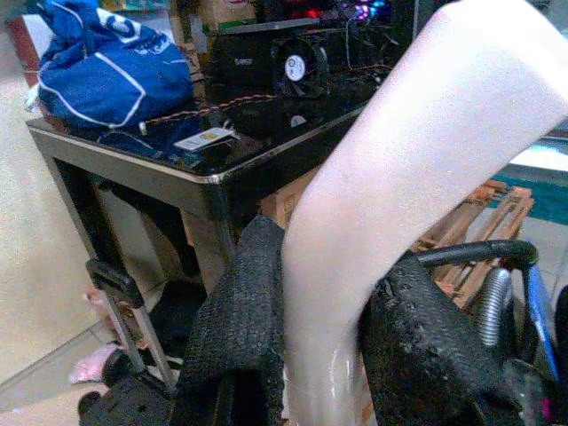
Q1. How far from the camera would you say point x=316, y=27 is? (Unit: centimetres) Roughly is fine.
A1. approx. 78 cm

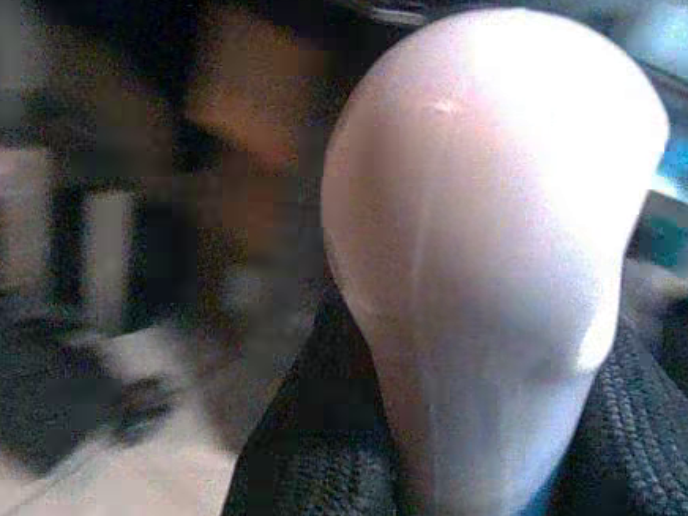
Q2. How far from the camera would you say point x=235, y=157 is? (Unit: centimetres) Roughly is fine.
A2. approx. 89 cm

